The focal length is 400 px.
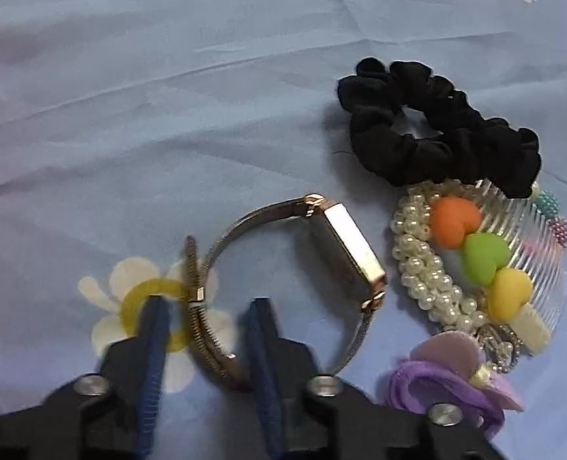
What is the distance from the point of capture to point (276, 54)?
15.9 cm

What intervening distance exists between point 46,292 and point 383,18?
19.3 cm

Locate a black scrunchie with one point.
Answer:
[435,133]

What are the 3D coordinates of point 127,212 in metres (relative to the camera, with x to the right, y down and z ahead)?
(-0.051, -0.006, 0.126)

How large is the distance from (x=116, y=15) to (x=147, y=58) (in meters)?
0.031

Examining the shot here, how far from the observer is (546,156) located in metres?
0.182

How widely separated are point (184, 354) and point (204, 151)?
0.229 ft

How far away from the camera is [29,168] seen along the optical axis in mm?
122

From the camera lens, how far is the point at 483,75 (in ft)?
0.616

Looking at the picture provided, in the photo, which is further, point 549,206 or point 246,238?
point 549,206

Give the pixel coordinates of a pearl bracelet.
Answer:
(419, 264)

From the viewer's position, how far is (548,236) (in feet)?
0.521

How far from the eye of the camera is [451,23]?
19.5cm

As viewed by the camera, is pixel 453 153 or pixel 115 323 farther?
pixel 453 153

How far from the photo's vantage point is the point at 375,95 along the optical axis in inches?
5.55

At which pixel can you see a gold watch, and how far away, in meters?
(347, 251), 0.122 meters

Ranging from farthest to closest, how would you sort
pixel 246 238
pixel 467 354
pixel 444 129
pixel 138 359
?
pixel 444 129 > pixel 246 238 > pixel 467 354 > pixel 138 359

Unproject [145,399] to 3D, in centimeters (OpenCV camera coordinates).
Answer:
(-2.8, 3.7, 7.8)

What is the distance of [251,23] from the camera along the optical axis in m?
0.161

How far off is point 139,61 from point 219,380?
12.3 centimetres

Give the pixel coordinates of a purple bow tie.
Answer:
[448,375]
